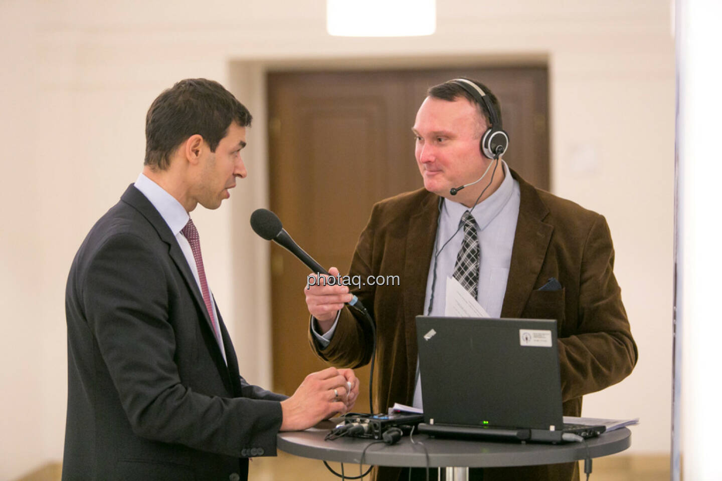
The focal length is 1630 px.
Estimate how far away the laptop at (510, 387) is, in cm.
319.5
